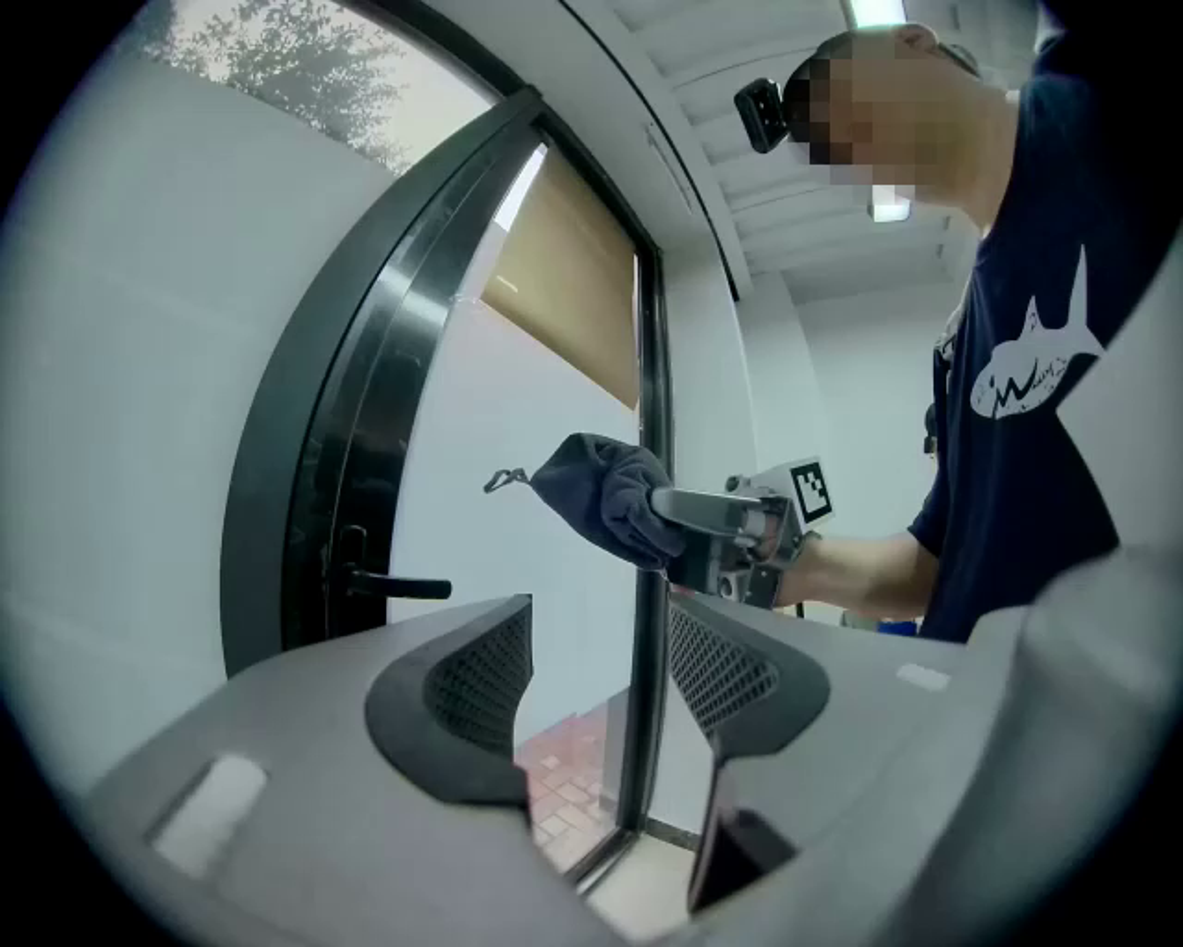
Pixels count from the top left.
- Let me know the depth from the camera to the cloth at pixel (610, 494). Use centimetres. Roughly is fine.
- The cloth at pixel (610, 494) appears at a camera distance of 23 cm.
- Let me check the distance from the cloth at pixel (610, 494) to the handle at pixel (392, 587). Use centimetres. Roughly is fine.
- Going straight from the cloth at pixel (610, 494) to the handle at pixel (392, 587) covers 25 cm.
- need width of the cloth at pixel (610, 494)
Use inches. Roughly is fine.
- The span of the cloth at pixel (610, 494) from edge to edge is 4 in.
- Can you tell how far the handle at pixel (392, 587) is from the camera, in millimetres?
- Seen from the camera, the handle at pixel (392, 587) lies at a depth of 247 mm.
